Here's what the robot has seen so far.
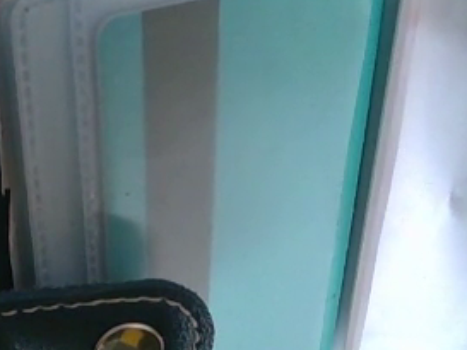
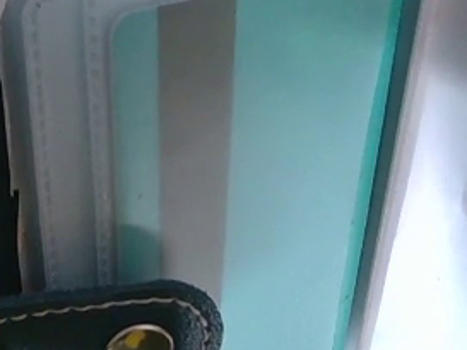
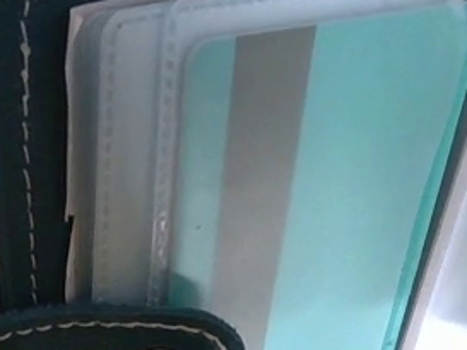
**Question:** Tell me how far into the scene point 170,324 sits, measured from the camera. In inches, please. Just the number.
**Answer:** 3.3

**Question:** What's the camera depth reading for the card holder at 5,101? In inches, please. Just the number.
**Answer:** 2.8

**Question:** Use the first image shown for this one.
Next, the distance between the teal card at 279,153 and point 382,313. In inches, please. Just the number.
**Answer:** 2.0

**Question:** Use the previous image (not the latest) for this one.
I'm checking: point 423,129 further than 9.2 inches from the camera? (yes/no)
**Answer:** No

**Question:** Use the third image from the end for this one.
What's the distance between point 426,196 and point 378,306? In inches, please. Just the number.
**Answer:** 1.0

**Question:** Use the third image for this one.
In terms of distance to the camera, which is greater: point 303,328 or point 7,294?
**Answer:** point 303,328

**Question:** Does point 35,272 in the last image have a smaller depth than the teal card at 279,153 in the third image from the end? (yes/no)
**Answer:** Yes

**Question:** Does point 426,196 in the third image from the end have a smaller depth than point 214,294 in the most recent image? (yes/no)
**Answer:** No

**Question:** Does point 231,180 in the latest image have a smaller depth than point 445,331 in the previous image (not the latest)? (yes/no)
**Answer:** Yes

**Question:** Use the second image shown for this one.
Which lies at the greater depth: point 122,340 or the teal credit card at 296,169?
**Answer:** teal credit card at 296,169

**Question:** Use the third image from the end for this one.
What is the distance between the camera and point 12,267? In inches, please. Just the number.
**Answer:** 3.5

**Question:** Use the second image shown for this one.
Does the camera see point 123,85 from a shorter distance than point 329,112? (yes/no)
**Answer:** Yes

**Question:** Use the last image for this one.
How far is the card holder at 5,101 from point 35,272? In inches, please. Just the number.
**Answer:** 0.9

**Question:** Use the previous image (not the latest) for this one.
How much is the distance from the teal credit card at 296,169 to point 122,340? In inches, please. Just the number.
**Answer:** 1.5

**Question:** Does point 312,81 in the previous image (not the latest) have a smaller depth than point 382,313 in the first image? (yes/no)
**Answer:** Yes

